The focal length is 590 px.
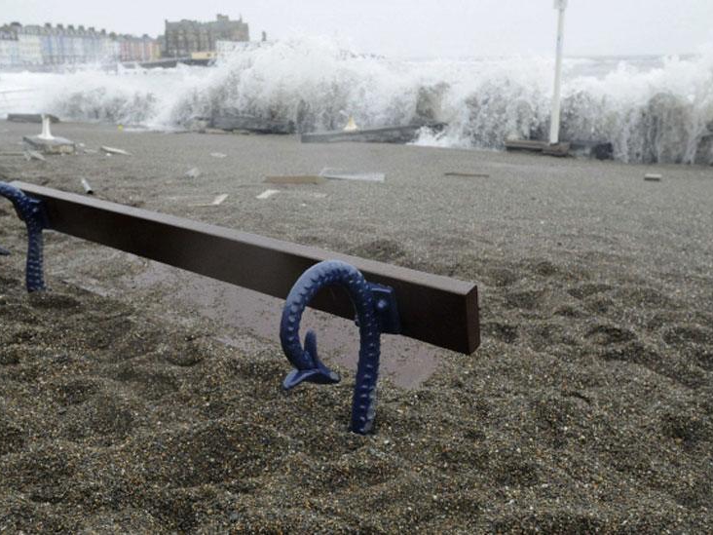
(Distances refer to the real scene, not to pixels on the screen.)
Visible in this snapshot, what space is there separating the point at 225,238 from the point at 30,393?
0.94 meters

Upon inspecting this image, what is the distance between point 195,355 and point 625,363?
6.15ft

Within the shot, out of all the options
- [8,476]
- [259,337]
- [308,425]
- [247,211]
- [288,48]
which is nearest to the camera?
[8,476]

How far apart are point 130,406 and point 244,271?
639 mm

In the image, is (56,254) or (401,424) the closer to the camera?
(401,424)

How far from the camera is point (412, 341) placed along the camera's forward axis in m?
2.78

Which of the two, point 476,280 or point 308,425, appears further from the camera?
point 476,280

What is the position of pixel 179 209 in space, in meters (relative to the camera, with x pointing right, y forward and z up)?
(-1.69, 5.56, 0.56)

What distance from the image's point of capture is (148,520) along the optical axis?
156 cm

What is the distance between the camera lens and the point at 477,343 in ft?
5.76

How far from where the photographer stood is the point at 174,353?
8.49 ft

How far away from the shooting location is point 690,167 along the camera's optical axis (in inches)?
431

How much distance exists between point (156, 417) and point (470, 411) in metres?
1.13

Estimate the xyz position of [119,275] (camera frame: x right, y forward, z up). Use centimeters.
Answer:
(-150, 367, -5)

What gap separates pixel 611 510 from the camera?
1.66m

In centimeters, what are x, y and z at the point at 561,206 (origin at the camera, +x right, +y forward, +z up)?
(210, 608, 63)

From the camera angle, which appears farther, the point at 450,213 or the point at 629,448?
the point at 450,213

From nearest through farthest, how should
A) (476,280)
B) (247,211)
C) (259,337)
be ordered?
1. (259,337)
2. (476,280)
3. (247,211)

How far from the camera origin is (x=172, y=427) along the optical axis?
1988mm

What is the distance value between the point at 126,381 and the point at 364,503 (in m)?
1.17

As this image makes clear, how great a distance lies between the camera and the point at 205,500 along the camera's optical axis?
5.39 feet

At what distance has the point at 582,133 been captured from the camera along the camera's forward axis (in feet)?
42.8

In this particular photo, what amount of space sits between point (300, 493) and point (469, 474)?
1.71 feet
